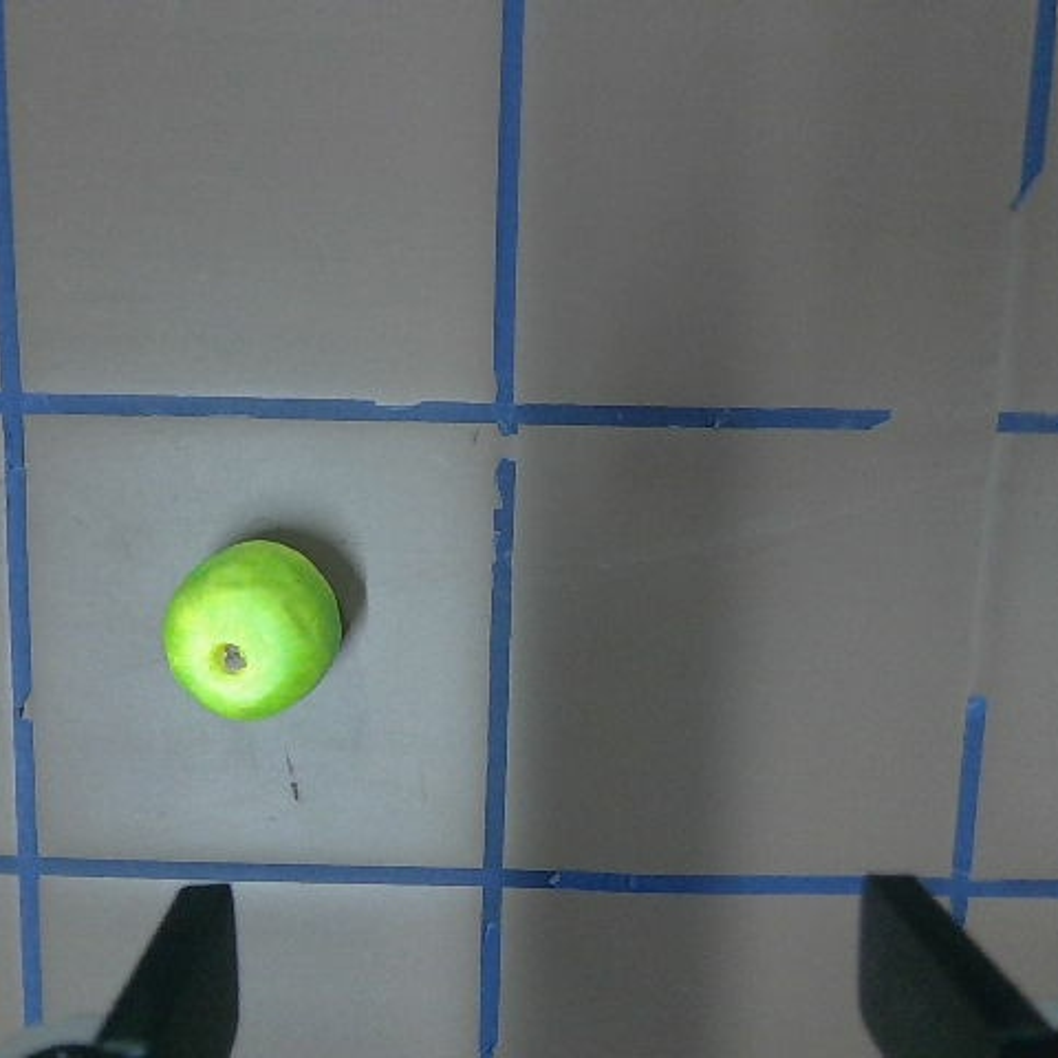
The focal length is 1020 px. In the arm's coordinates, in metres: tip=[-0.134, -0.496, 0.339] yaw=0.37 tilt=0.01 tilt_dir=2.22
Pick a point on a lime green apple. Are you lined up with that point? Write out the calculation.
Lime green apple: pixel (252, 631)
Going straight down, the gripper lands at: (495, 579)
Gap right in the image ≈ -0.108 m
Gap up in the image ≈ -0.012 m
Image right, in the arm's axes = (cos(yaw), sin(yaw)) = (cos(0.37), sin(0.37)) = (0.932, 0.362)
Image up, in the arm's axes = (-sin(yaw), cos(yaw)) = (-0.362, 0.932)
Move = gap right · image right + gap up · image up = -0.108 · (0.932, 0.362) + (-0.012) · (-0.362, 0.932) = (-0.096, -0.050) m
Goal = tip + move = (-0.134, -0.496) + (-0.096, -0.050) = (-0.230, -0.546) m
Distance to move = √((-0.096)² + (-0.050)²) = 0.108 m
Lined up (within 0.02 m)? 0.108 ≥ 0.02, so no
